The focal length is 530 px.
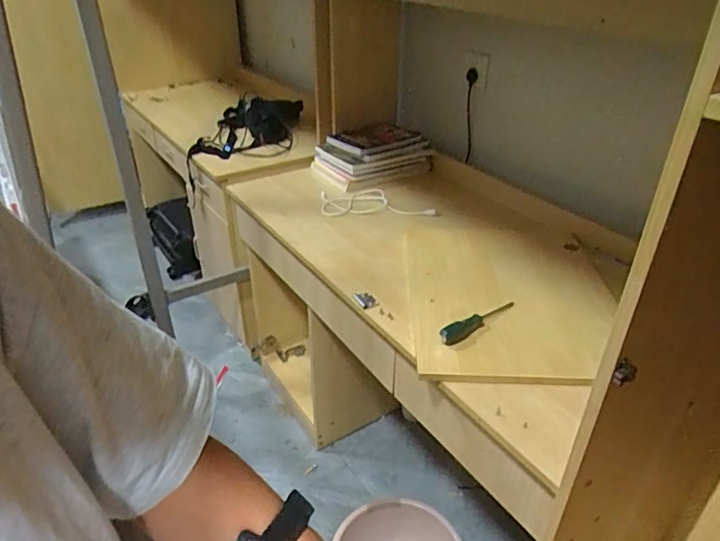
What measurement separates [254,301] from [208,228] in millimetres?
311

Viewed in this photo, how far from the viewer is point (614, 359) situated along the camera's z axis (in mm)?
546

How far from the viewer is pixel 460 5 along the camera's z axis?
119.8 cm

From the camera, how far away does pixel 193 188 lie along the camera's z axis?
1810 millimetres

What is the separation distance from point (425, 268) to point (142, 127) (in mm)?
1631

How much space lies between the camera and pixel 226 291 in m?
1.768

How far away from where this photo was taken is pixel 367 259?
115.0 centimetres

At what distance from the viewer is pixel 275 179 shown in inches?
60.69

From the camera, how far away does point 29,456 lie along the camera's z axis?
0.235 metres

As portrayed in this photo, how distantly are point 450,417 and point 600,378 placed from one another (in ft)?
1.220

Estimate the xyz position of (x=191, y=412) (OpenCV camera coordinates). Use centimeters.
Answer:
(-11.2, 9.5, 35.1)

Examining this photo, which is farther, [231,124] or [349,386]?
[231,124]

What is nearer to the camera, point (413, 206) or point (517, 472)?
point (517, 472)

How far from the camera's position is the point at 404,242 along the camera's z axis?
1200 millimetres

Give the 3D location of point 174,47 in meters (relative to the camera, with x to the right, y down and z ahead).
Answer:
(-0.865, -1.038, 2.454)

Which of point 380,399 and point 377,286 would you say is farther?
point 380,399

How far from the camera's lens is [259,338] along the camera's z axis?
1815mm

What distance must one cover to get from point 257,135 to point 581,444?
1.545 metres

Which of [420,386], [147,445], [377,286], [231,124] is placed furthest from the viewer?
[231,124]

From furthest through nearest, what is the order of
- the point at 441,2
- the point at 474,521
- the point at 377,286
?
the point at 474,521 → the point at 441,2 → the point at 377,286

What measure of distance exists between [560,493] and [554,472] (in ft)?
0.087

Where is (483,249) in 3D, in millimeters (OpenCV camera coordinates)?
(269, -46, 1150)

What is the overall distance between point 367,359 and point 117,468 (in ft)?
2.649
